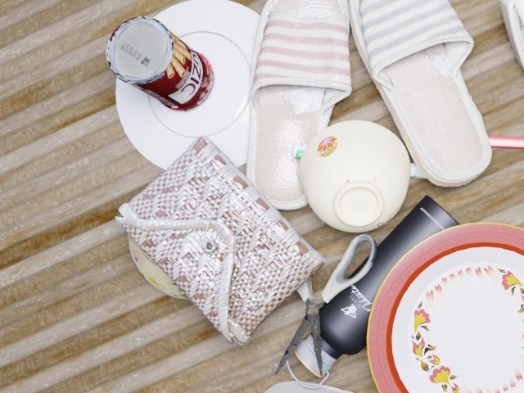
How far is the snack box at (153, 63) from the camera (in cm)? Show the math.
Opposite edges: (111, 35), (210, 90)
Physical size across the view ≈ 11.9 cm
Size in pixels = sqrt((210 - 111)^2 + (90 - 35)^2) = 113 px
Focal length ≈ 750 px
Depth = focal length * physical size / size in pixels = 750 * 11.9 / 113 = 79.0 cm
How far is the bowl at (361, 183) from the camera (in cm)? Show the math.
Opposite edges: (297, 175), (410, 175)
Physical size across the view ≈ 11.4 cm
Size in pixels = 410 - 297 = 113 px
Depth = focal length * physical size / size in pixels = 750 * 11.4 / 113 = 75.7 cm
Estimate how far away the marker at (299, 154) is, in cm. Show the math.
Opposite edges: (295, 151), (421, 172)
Physical size across the view ≈ 13.5 cm
Size in pixels = sqrt((421 - 295)^2 + (172 - 151)^2) = 128 px
Depth = focal length * physical size / size in pixels = 750 * 13.5 / 128 = 79.1 cm
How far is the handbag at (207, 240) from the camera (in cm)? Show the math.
Opposite edges: (152, 181), (278, 305)
Physical size across the view ≈ 17.6 cm
Size in pixels = sqrt((278 - 152)^2 + (305 - 181)^2) = 177 px
Depth = focal length * physical size / size in pixels = 750 * 17.6 / 177 = 74.6 cm
